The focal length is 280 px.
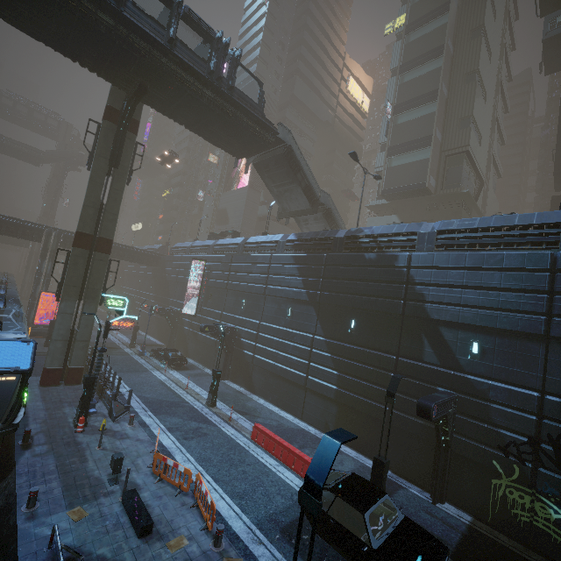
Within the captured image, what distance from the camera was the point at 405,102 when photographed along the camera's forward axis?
37031 mm

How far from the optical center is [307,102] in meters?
52.8

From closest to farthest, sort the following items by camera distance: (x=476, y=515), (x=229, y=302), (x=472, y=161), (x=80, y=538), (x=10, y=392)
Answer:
(x=80, y=538), (x=10, y=392), (x=476, y=515), (x=229, y=302), (x=472, y=161)

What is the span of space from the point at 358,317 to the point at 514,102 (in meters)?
101

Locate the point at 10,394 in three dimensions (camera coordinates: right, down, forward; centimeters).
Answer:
(-1089, 457, 1130)

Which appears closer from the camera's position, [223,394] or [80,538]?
[80,538]

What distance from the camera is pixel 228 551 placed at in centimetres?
862

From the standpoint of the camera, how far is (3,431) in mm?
9812

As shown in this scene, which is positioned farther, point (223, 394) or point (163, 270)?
point (163, 270)

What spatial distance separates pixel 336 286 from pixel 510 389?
34.2ft

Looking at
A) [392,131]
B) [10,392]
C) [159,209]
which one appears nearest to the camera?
[10,392]

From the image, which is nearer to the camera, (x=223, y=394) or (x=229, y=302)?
(x=223, y=394)

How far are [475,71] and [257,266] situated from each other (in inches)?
1448

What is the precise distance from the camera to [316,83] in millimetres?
54188

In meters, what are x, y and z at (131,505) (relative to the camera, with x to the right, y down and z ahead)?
(-4.90, 7.41, 9.24)

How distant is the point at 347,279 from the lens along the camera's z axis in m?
18.9

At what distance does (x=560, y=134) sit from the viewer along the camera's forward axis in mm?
36062

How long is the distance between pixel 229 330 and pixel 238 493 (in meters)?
15.2

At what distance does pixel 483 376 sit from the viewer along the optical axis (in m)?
13.2

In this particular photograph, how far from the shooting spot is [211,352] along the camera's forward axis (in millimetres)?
28953

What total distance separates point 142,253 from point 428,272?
38.1m

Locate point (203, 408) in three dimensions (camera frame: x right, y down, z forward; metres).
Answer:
(-5.16, 8.58, 18.88)

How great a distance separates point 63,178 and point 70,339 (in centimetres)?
5918
